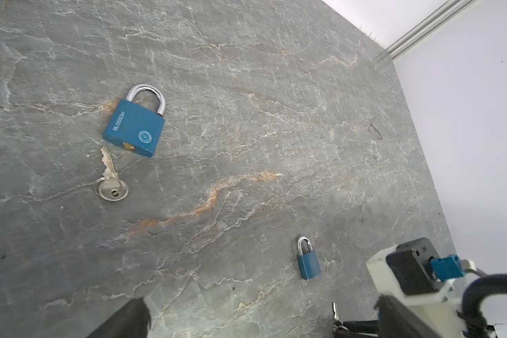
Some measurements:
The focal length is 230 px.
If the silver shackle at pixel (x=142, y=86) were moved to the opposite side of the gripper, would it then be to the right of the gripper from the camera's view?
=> yes
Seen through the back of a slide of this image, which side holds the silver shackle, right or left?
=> right
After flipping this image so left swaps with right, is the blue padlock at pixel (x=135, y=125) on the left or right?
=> right
